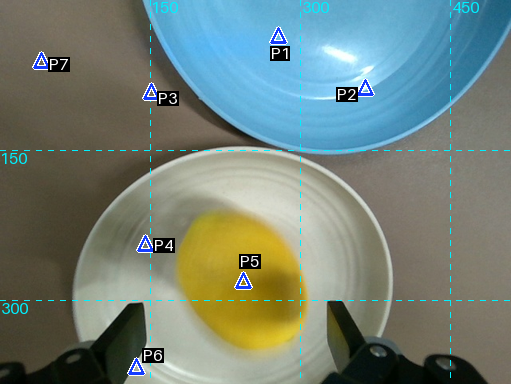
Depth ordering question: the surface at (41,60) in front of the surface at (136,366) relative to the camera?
Yep.
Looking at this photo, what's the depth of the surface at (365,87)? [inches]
7.5
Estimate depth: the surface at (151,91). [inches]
7.2
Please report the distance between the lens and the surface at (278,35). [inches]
7.0
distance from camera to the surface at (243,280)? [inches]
7.9
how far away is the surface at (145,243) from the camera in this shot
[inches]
7.8
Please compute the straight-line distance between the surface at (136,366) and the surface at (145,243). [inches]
3.5
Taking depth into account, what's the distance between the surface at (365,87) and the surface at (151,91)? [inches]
5.1
